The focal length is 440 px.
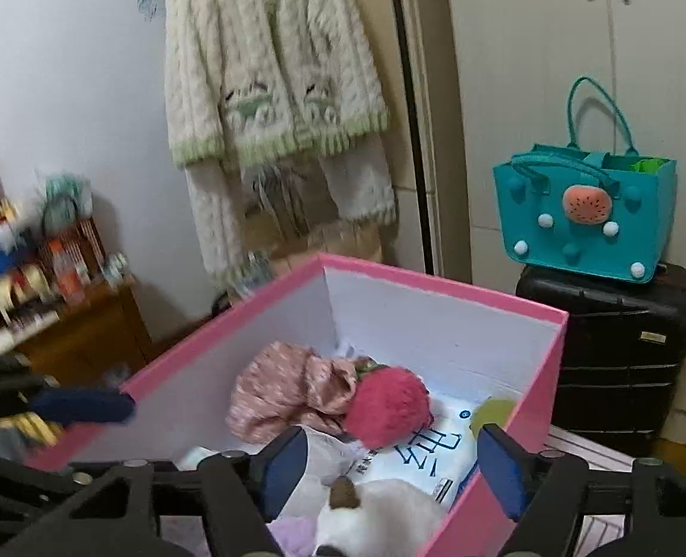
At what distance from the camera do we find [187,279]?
162.4 cm

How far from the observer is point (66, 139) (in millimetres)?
1211

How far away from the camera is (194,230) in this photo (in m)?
1.595

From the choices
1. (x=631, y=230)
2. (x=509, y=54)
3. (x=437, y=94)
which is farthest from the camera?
(x=437, y=94)

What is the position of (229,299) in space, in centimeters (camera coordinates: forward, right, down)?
(165.8, -43.0, 7.4)

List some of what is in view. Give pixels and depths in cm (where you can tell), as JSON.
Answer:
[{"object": "floral cloth", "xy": [289, 389], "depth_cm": 28.6}, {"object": "red plush", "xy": [390, 408], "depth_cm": 26.2}, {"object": "black suitcase", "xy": [611, 357], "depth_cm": 68.7}, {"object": "teal bag", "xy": [585, 218], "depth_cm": 64.1}, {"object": "cream cardigan", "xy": [272, 76], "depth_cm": 95.4}, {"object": "green ball", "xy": [493, 412]}]

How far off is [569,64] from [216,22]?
745 millimetres

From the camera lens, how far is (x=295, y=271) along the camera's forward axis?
34.7 centimetres

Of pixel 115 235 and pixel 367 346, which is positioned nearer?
pixel 367 346

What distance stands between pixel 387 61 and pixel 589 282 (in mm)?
765

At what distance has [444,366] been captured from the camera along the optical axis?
1.045 feet

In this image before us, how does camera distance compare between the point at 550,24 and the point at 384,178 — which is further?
the point at 384,178

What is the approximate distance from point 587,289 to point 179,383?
26.58 inches

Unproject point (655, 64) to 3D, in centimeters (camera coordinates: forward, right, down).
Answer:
(60.3, 54.9, -42.1)

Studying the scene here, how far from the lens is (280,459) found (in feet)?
0.366

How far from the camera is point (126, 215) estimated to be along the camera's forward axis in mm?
1417

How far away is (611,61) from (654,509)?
0.883 metres

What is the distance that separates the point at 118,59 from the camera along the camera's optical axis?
4.014 ft
